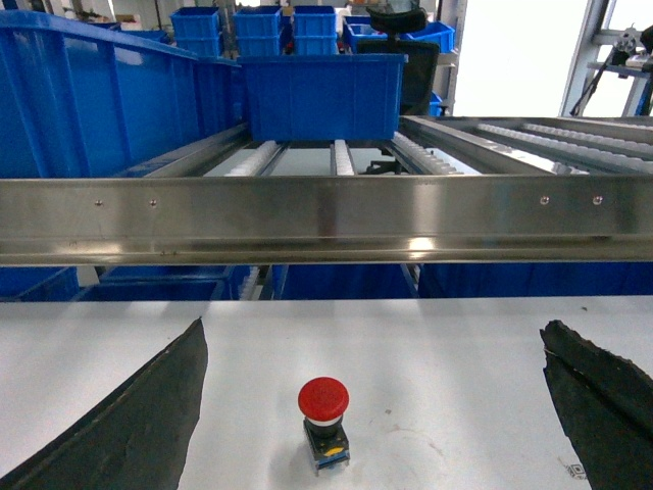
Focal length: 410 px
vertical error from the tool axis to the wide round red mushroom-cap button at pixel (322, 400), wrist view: down 0.178 meters
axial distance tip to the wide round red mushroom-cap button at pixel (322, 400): 0.133 meters
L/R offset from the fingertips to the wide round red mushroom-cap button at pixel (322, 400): left 0.016 meters
